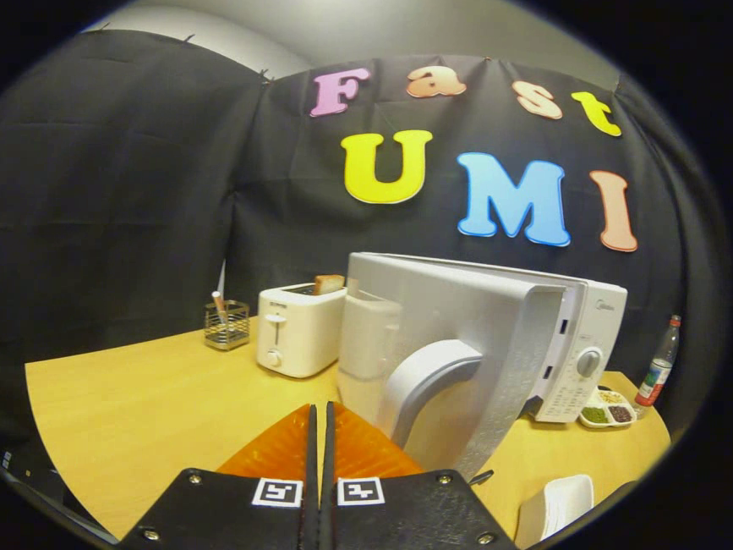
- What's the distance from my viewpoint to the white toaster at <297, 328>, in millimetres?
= 407
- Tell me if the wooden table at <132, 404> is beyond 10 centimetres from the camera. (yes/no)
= Yes
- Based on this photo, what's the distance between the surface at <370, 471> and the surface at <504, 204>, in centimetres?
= 82.3
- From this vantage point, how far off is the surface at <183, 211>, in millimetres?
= 807
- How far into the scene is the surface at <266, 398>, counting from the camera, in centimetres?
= 34.1
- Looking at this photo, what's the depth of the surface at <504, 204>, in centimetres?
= 71.7
